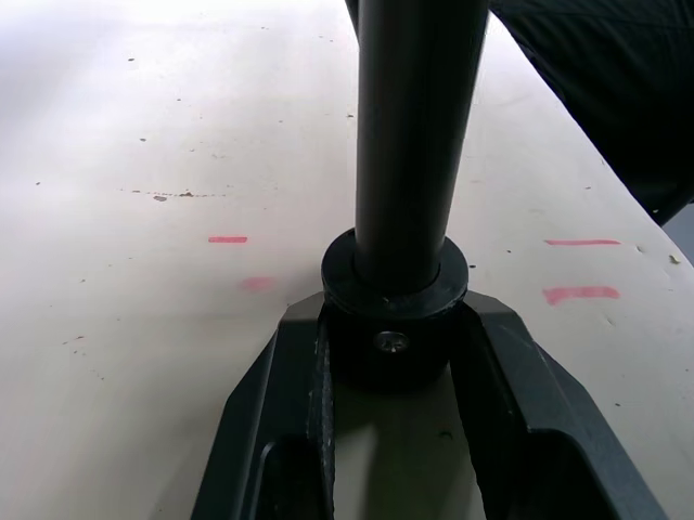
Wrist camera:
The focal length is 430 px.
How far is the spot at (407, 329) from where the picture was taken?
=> 75 mm
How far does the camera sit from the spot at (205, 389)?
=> 94 mm
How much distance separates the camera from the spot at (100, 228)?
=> 131 mm
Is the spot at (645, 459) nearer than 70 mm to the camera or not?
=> Nope
